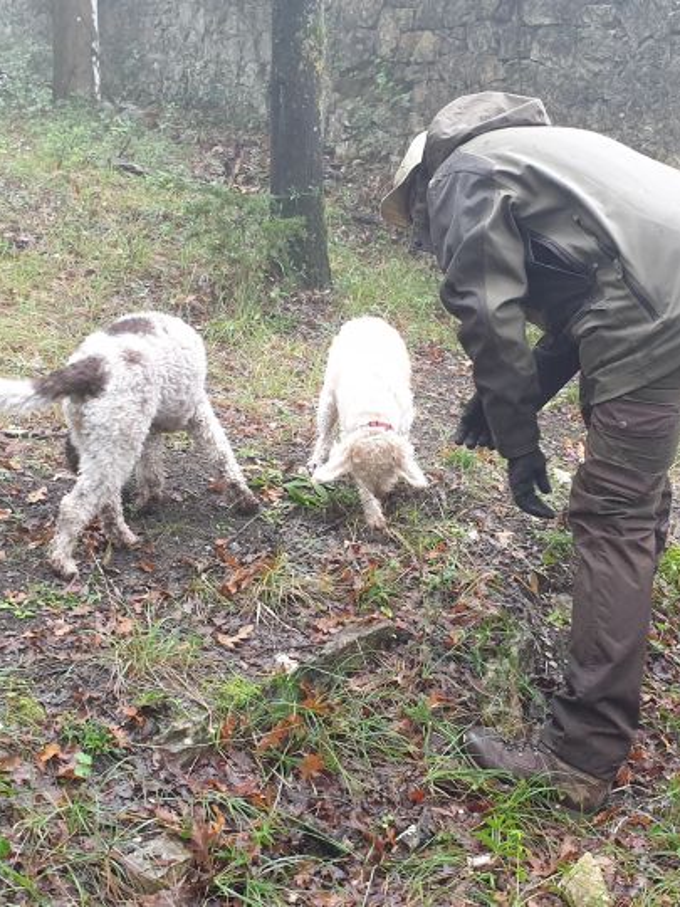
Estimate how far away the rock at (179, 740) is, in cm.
365.6
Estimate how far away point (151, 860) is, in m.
3.21
